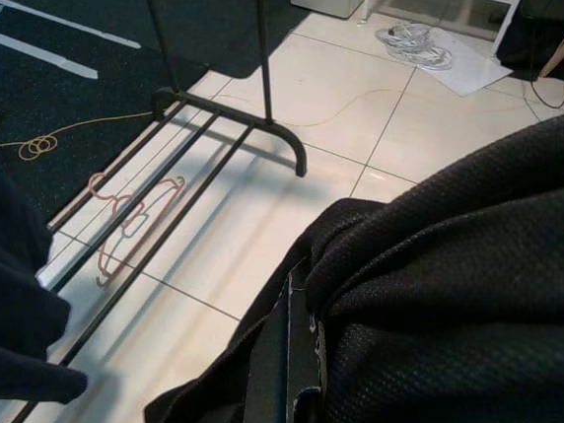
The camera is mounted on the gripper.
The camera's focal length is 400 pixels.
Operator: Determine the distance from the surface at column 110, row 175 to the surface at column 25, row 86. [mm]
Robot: 506
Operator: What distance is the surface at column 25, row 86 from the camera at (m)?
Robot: 1.231
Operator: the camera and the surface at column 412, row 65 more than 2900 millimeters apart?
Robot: no
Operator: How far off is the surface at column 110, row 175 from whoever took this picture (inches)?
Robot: 39.7
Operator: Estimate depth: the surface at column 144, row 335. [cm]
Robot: 78.4
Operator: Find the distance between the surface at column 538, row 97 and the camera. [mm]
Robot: 1249
